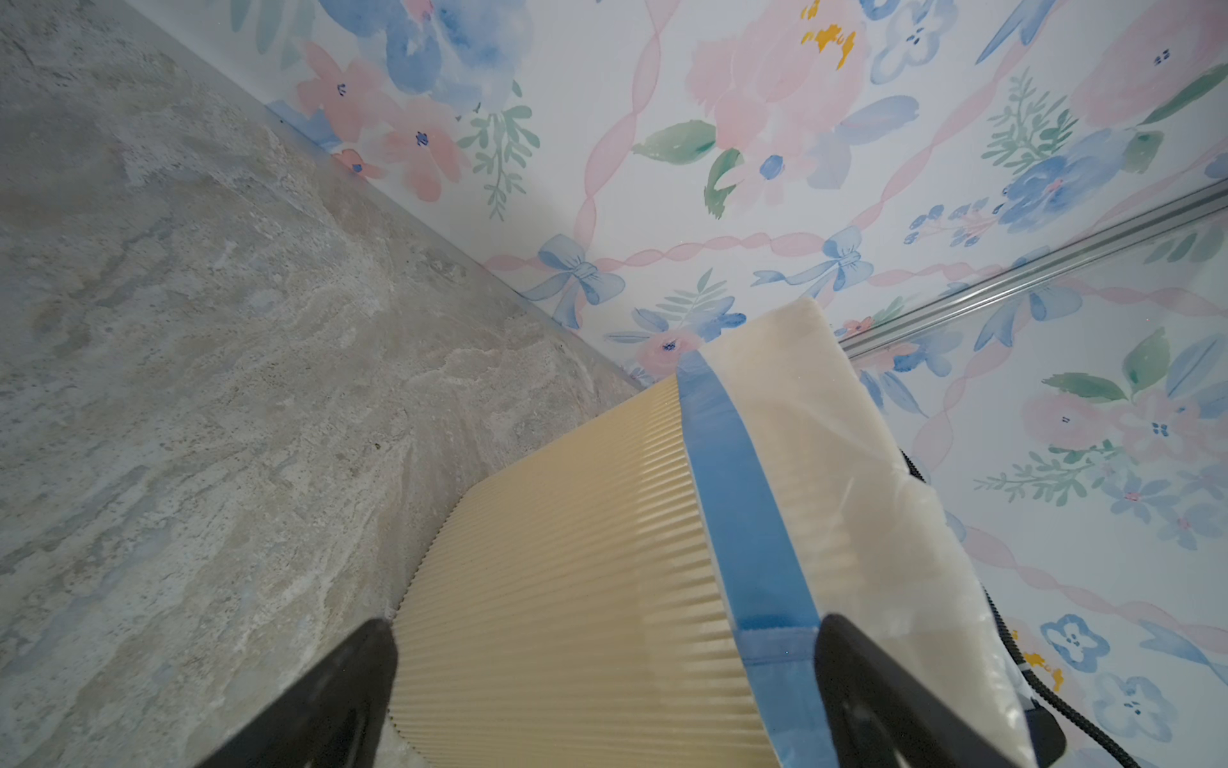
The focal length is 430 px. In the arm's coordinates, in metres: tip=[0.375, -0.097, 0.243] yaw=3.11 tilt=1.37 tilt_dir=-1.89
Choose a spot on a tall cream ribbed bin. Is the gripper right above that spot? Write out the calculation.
Tall cream ribbed bin: pixel (565, 638)
Going straight down, the gripper lands at: (191, 727)
Gap right in the picture ≈ 0.079 m
Gap up in the picture ≈ 0.029 m
Picture right, in the arm's axes = (cos(yaw), sin(yaw)) = (cos(3.11), sin(3.11)) = (-1.000, 0.032)
Picture up, in the arm's axes = (-sin(yaw), cos(yaw)) = (-0.032, -1.000)
Move = gap right × picture right + gap up × picture up = 0.079 × (-1.000, 0.032) + 0.029 × (-0.032, -1.000) = (-0.080, -0.026) m
Goal = tip + move = (0.375, -0.097) + (-0.080, -0.026) = (0.295, -0.123) m
Distance to move = √((-0.080)² + (-0.026)²) = 0.084 m
Lined up (within 0.02 m)? 0.084 ≥ 0.02, so no
